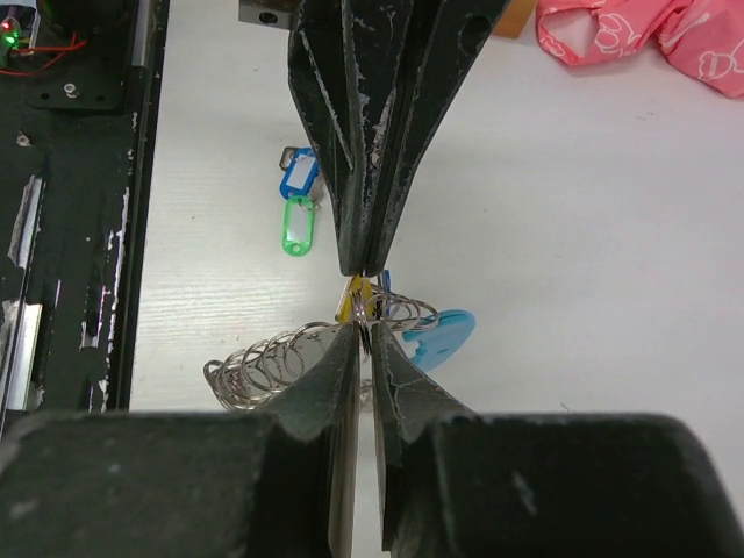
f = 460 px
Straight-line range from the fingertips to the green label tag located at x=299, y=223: 216 millimeters.
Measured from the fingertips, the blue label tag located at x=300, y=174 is 239 millimeters away.
